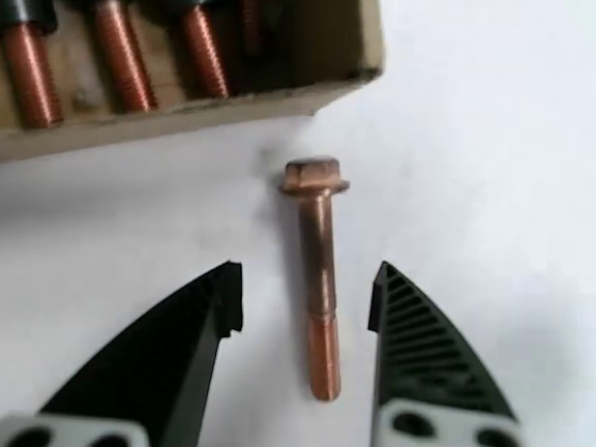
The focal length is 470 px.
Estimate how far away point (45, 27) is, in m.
0.132
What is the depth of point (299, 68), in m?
0.136
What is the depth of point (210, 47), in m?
0.136
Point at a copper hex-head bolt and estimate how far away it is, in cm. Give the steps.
Pixel: (318, 262)
Edges: (315, 159), (315, 396)
Apparent size = 396 - 159 = 237 px
Physical size ~ 7.7 cm
Distance = focal length * physical size / apparent size = 470 * 7.7 / 237 = 15.3 cm
